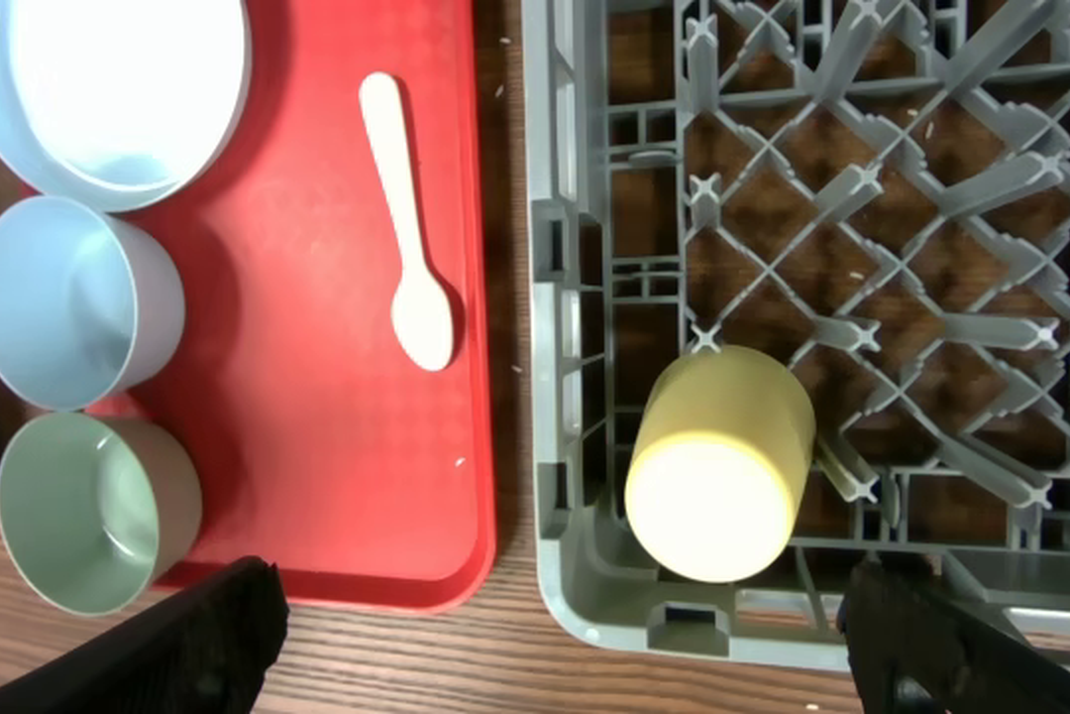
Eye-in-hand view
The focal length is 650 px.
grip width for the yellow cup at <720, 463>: 0.058 m
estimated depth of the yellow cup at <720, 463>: 0.212 m
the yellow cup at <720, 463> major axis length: 0.086 m
